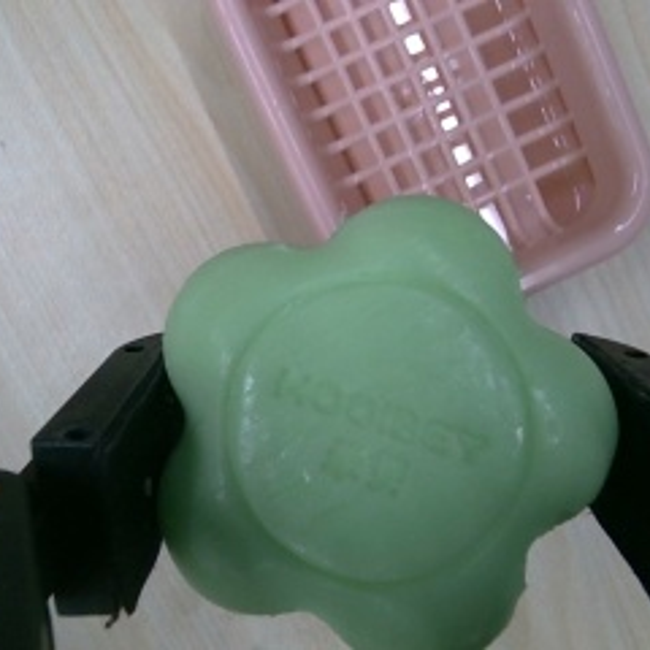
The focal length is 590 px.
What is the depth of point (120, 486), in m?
0.07
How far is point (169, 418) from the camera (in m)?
0.08
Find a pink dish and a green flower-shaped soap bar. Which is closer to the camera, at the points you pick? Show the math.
Pink dish: pixel (580, 215), depth ≈ 15.6 cm
Green flower-shaped soap bar: pixel (388, 434), depth ≈ 7.0 cm
Depths: 7.0 < 15.6
Closer: green flower-shaped soap bar
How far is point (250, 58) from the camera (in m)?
0.14
